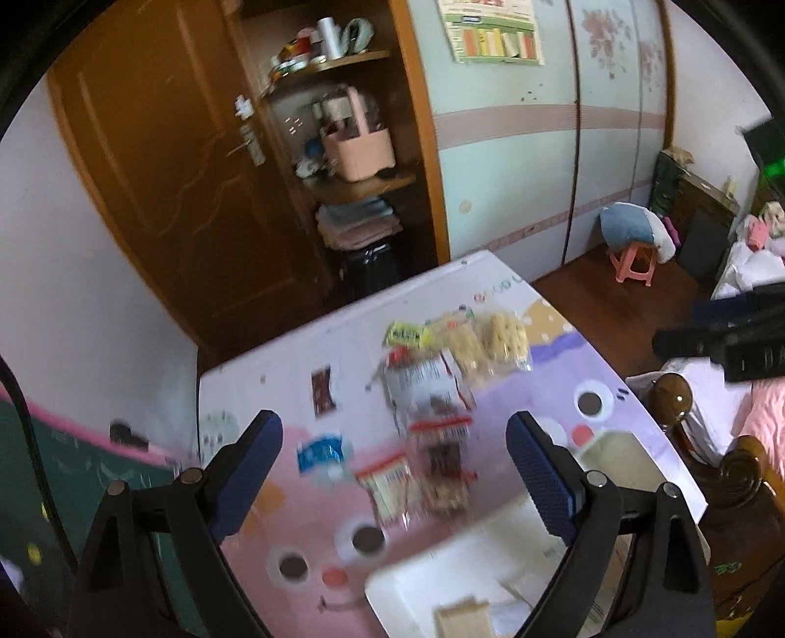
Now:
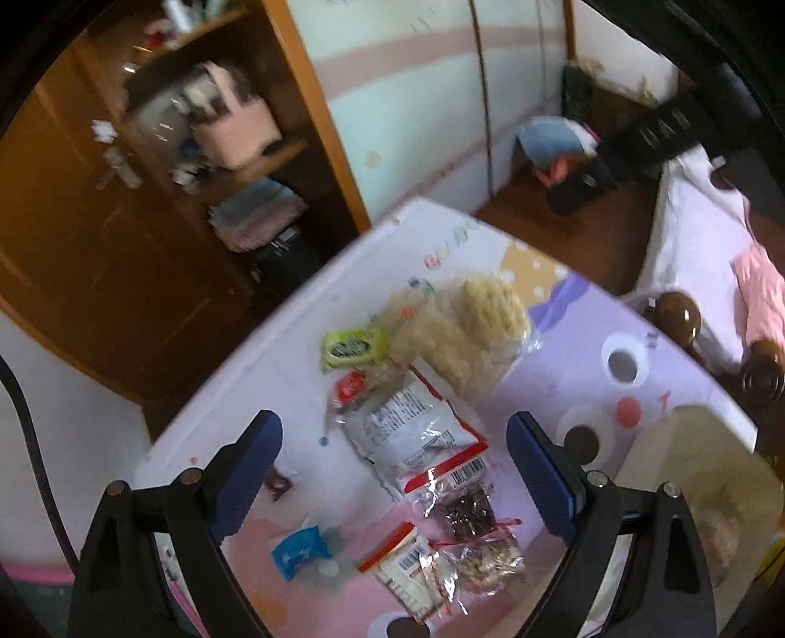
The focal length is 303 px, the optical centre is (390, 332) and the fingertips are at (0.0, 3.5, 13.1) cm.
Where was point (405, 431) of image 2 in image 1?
[423, 387]
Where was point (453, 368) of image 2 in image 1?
[465, 362]
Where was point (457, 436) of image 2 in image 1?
[454, 403]
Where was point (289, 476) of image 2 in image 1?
[334, 403]
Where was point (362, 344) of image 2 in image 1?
[415, 335]
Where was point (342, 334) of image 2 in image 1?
[404, 325]
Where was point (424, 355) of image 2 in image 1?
[451, 349]
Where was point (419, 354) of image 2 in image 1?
[448, 347]
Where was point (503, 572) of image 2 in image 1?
[452, 503]
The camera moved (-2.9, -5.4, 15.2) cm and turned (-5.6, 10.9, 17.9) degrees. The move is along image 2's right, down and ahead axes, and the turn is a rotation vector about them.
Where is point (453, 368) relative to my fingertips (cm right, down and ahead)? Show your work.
Same point in image 1: (465, 362)
Lens distortion: small
With the camera's turn undone = (465, 362) rotated by (5.6, -10.9, -17.9) degrees = (408, 317)
Disparity in y = 317 - 368 = -51 px
Pixels from centre = 317 - 332 = -15 px
Depth = (focal length · move down - pixels from centre · move ahead) / disparity = (303 · (-5.4) - (-15) · 15.2) / (-51) = (-1636.2 - (-228)) / (-51) = -1408.2 / (-51) = 27.6 cm
Right of the camera = (x - centre x) · depth / focal length = (453 - 390) · 27.6 / 303 = 5.7 cm
Down from the camera = (y - centre y) · depth / focal length = (368 - 332) · 27.6 / 303 = 3.3 cm
From the fingertips = (right, down, depth) - fingertips = (5.7, 3.3, 27.6) - (0.0, 3.5, 13.1) = (5.7, -0.2, 14.5) cm
Between the fingers? no
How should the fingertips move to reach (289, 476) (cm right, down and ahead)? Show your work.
Same point in image 1: (334, 403)
Lens distortion: too large to triangulate
Depth ≈ 28.2 cm
Right of the camera ≈ -10.8 cm
Down from the camera ≈ 15.2 cm
From the fingertips = (right, down, depth) - fingertips = (-10.8, 15.2, 28.2) - (0.0, 3.5, 13.1) = (-10.8, 11.7, 15.1) cm
Between the fingers? no
